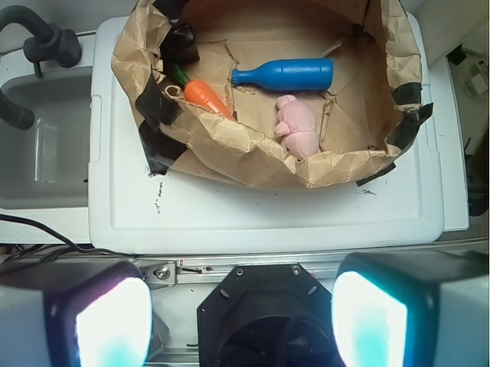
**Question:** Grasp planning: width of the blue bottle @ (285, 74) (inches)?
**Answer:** Close to 1.4 inches.

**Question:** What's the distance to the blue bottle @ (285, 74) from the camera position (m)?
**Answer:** 0.276 meters.

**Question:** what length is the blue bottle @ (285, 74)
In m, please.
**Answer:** Roughly 0.114 meters at its longest.

